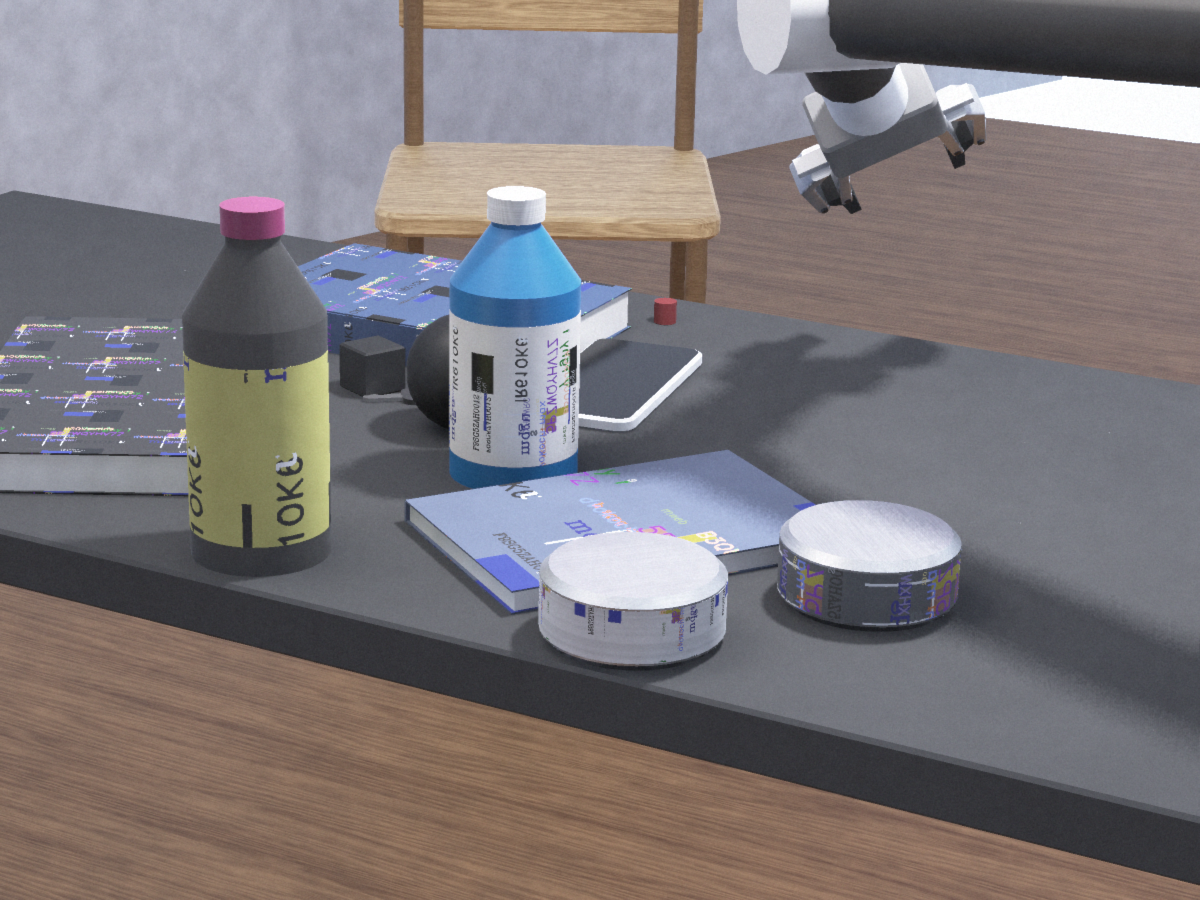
Judging from the image, how far is the phone near (628, 381) from the can near (868, 565)? Answer: ~0.35 m
Is point (559, 603) nearer the camera than the bottle near (514, 350) is? (Y/N) Answer: Y
the camera and the phone near (628, 381) more than 0.7 m apart? (Y/N) Answer: Y
I'm trying to figure out how much farther back point (382, 89) is than point (636, 894). Any idea? Answer: ~2.28 m
Between point (755, 527) and the bottle near (514, 350), what's the distance? Answer: ~0.16 m
Estimate, in the real 3D scene, the distance from point (559, 603) to point (636, 894). Answer: ~1.38 m
how far away is the can near (868, 565) from the camera in this shot Answer: ~1.11 m
Taking point (681, 586) as the closer one, how much farther is point (588, 293)? Answer: ~0.46 m
